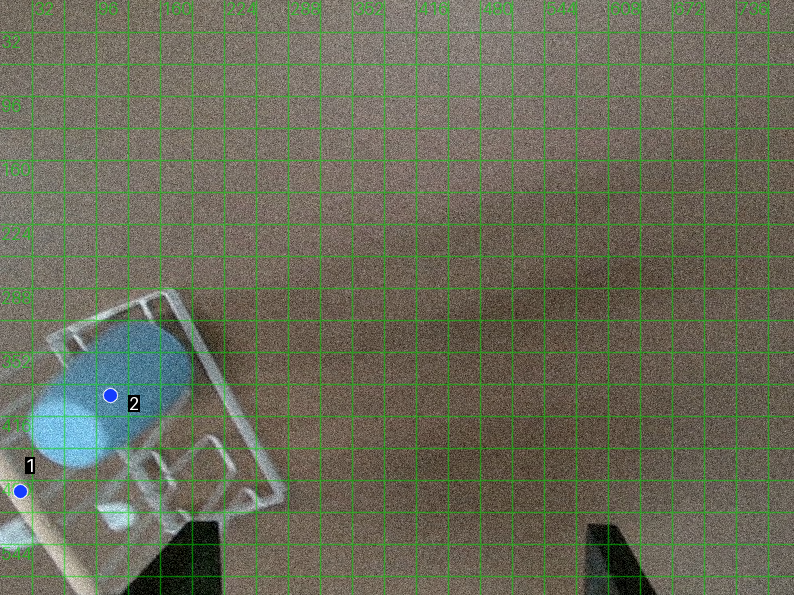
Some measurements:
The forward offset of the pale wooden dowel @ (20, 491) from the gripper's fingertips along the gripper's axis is 0.24 metres.
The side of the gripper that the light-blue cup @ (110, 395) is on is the left.
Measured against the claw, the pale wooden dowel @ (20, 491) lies left.
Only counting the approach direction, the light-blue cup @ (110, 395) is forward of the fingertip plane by 0.27 metres.
